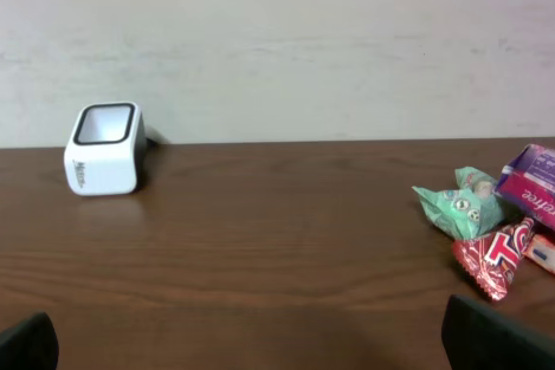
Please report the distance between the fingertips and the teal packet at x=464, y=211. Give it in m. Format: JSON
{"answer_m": 0.348}
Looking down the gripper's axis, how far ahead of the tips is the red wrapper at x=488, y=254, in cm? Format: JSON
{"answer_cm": 19.2}
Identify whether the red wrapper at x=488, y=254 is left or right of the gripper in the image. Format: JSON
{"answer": "right"}
